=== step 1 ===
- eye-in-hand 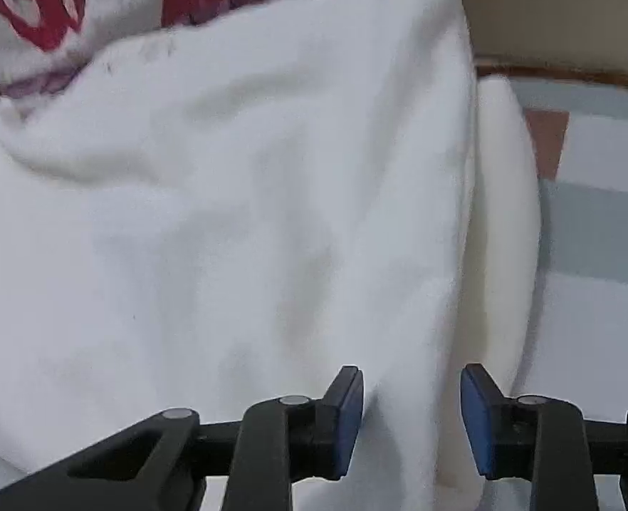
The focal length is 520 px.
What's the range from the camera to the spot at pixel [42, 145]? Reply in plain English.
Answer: Depth: 14.8 inches.
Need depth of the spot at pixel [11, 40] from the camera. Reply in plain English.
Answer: The camera is 25.4 inches from the spot at pixel [11, 40].
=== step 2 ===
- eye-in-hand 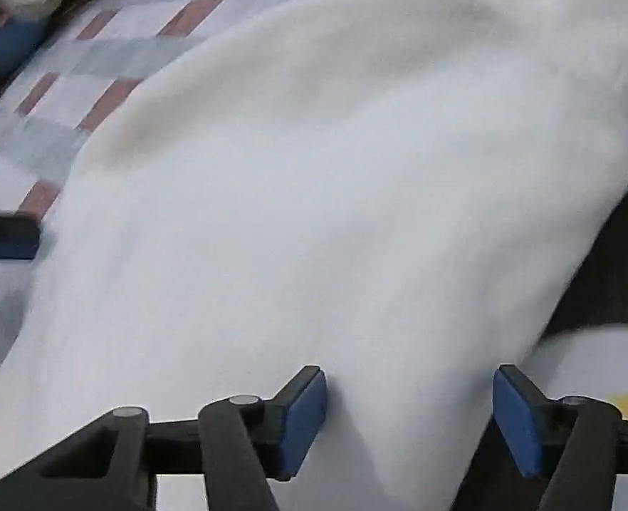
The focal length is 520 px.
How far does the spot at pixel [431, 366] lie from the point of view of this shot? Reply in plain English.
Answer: It's about 5.7 inches away.
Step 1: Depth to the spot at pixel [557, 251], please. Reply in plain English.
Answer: Roughly 9.8 inches from the viewpoint.
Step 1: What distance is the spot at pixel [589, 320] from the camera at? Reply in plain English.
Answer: 8.7 inches from the camera.
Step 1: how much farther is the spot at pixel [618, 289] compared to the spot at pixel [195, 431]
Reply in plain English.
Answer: My estimate is 5.4 inches.
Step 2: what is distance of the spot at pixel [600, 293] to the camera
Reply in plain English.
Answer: Looks like 8.1 inches.
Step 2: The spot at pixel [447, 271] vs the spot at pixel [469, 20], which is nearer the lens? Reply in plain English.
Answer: The spot at pixel [447, 271], by the look of it.
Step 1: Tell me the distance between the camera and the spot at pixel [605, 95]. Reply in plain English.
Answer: It's 12.1 inches away.
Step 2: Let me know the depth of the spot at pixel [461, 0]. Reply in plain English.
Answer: Depth: 7.1 inches.
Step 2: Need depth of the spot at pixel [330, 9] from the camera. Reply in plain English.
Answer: Its depth is about 7.6 inches.
